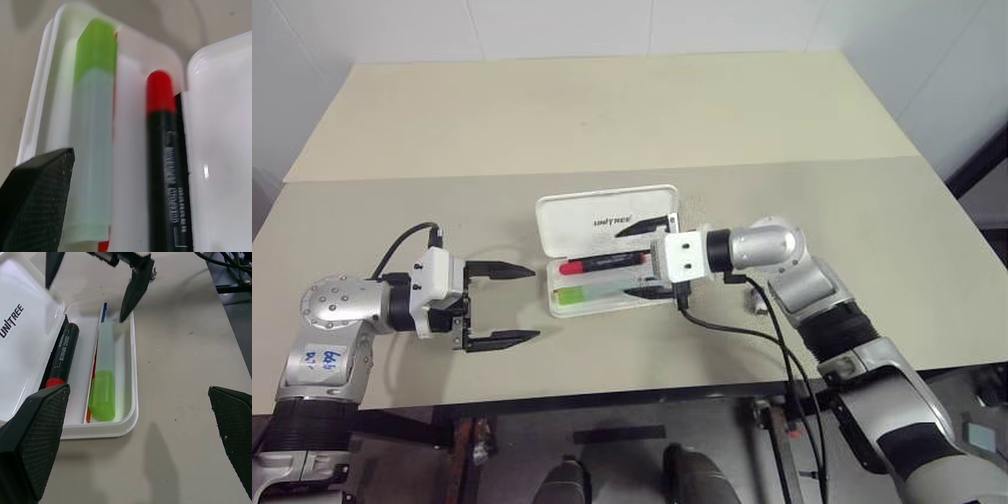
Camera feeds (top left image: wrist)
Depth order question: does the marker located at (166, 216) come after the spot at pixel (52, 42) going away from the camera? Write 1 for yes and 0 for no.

0

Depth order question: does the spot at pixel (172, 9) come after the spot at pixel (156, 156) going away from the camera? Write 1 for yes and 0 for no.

1

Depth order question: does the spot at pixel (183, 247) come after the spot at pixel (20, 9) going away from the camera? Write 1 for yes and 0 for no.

0

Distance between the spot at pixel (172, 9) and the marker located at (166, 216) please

19.4 cm.

